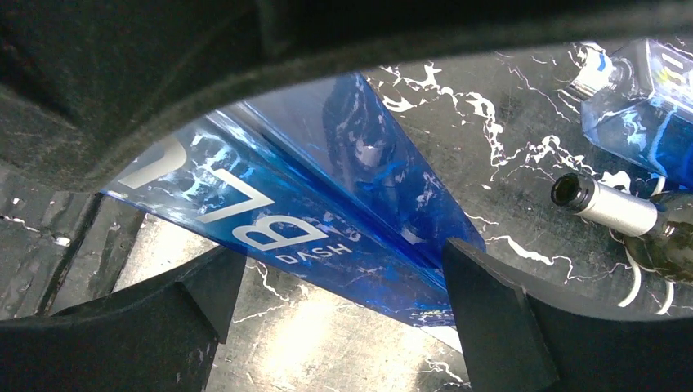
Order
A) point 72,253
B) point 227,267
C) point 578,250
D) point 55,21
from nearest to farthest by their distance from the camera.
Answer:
point 55,21
point 227,267
point 72,253
point 578,250

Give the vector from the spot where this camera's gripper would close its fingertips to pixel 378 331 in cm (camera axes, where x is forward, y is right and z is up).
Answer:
(12.1, 2.6, -8.2)

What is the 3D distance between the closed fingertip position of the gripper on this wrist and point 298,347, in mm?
144

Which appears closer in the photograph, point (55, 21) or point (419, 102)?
point (55, 21)

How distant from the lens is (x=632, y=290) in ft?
0.947

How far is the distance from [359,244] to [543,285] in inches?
2.13

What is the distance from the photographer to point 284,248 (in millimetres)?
120

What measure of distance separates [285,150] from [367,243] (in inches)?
1.88

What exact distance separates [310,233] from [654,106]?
0.879 ft

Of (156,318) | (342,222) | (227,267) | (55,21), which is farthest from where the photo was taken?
(227,267)

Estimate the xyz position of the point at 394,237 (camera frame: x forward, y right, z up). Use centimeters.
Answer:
(11.9, 1.6, -1.3)

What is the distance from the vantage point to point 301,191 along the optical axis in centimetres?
9.3

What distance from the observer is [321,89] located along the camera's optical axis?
0.315 feet

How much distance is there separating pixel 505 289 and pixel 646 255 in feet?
0.878

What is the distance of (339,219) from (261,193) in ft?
0.079

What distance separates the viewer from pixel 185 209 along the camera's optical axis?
10.3 cm

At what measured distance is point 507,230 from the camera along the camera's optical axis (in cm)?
29.5

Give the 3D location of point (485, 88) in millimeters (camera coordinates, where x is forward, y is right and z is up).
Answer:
(295, 116, 93)

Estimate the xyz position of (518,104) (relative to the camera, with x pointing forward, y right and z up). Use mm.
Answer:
(301, 146, 82)

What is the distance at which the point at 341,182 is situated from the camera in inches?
3.81

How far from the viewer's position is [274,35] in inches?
1.27

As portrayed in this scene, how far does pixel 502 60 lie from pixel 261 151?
287 mm

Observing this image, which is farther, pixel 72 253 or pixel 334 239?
pixel 72 253

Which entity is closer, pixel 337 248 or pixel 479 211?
pixel 337 248

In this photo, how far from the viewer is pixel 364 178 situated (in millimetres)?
106

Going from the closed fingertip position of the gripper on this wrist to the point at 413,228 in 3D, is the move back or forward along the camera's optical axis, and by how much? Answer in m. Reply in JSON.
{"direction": "back", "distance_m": 0.019}

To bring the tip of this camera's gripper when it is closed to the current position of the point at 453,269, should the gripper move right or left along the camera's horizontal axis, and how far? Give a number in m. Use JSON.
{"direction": "right", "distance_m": 0.042}
